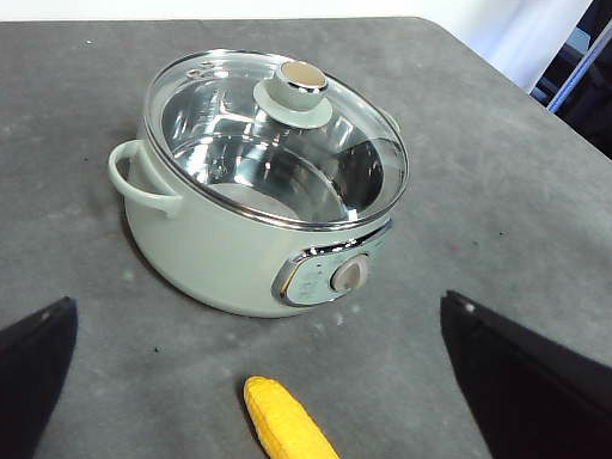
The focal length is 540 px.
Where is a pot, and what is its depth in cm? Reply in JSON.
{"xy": [263, 184], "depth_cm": 58.7}
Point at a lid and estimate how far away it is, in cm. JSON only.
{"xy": [331, 165], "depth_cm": 56.6}
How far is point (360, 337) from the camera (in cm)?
51.2
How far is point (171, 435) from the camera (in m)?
0.402
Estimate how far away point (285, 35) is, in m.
0.915
